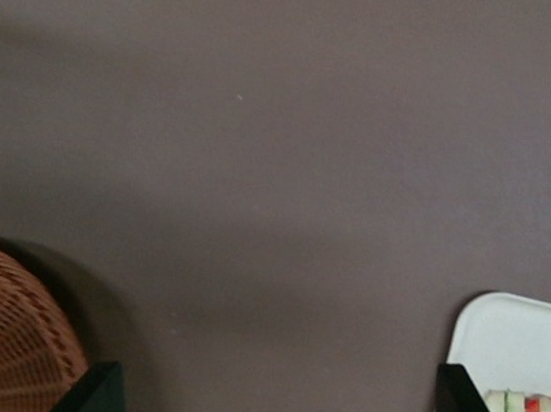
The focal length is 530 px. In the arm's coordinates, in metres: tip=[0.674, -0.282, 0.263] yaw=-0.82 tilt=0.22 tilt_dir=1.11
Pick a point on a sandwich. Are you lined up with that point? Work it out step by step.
Sandwich: pixel (524, 407)
Spot straight below the gripper: (333, 279)
Offset right in the picture ~ 0.144 m
Offset up in the picture ~ -0.096 m
Picture right, in the arm's axes = (cos(yaw), sin(yaw)) = (cos(-0.82), sin(-0.82)) = (0.682, -0.731)
Picture up, in the arm's axes = (-sin(yaw), cos(yaw)) = (0.731, 0.682)
Move = offset right * picture right + offset up * picture up = 0.144 * (0.682, -0.731) + (-0.096) * (0.731, 0.682) = (0.028, -0.171) m
Goal = tip + move = (0.674, -0.282) + (0.028, -0.171) = (0.702, -0.453) m
Length of the move = sqrt(0.028**2 + (-0.171)**2) = 0.173 m
Lined up (within 0.02 m)? 0.173 >= 0.02, so no
